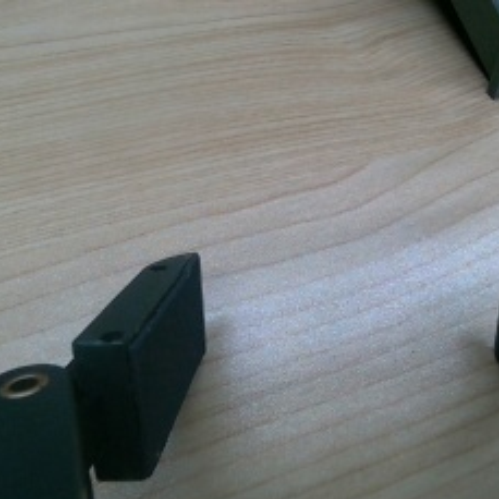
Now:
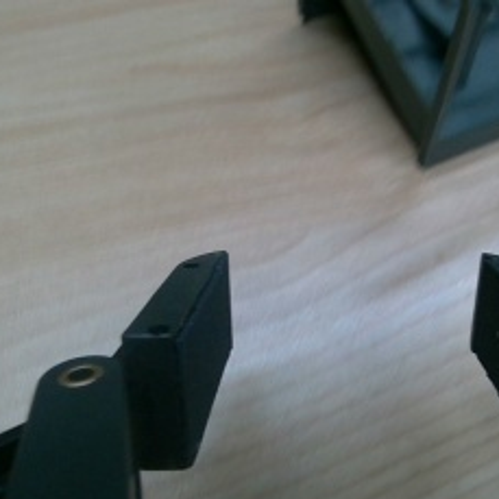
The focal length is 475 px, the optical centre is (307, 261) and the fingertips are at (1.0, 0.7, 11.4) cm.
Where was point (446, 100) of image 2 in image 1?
out of view
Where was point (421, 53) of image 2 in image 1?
out of view
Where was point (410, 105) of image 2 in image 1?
[482, 34]
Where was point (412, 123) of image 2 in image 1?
[482, 55]
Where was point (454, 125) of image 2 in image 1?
out of view
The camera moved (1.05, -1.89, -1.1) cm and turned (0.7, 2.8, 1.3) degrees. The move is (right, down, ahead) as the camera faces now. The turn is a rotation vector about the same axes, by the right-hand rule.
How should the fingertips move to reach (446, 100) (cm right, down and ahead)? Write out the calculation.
Match in image 1: out of view, so can't triangulate
Depth by eye ≈ 14.3 cm
Right of the camera = (x - centre x) · depth / focal length = (446 - 307) · 14.3 / 475 = 4.2 cm
Down from the camera = (y - centre y) · depth / focal length = (100 - 261) · 14.3 / 475 = -4.8 cm
Offset = (right, down, depth) - fingertips = (4.2, -4.8, 14.3) - (1.0, 0.7, 11.4) = (3.2, -5.5, 2.9) cm
Between the fingers? no
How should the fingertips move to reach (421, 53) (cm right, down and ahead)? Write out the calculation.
Match in image 1: out of view, so can't triangulate
Depth by eye ≈ 15.3 cm
Right of the camera = (x - centre x) · depth / focal length = (421 - 307) · 15.3 / 475 = 3.7 cm
Down from the camera = (y - centre y) · depth / focal length = (53 - 261) · 15.3 / 475 = -6.7 cm
Offset = (right, down, depth) - fingertips = (3.7, -6.7, 15.3) - (1.0, 0.7, 11.4) = (2.7, -7.4, 3.9) cm
Between the fingers? no
